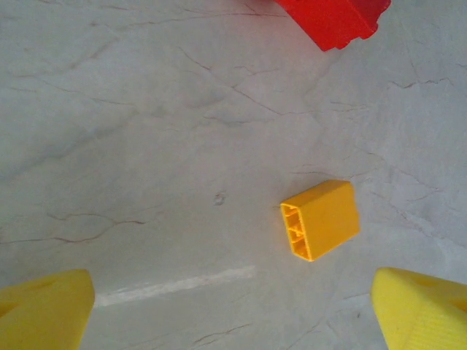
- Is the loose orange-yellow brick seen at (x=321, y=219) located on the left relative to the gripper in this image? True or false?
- false
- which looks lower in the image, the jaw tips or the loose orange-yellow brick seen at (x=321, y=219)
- the jaw tips
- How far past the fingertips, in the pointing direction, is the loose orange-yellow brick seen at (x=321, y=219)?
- 5.6 cm
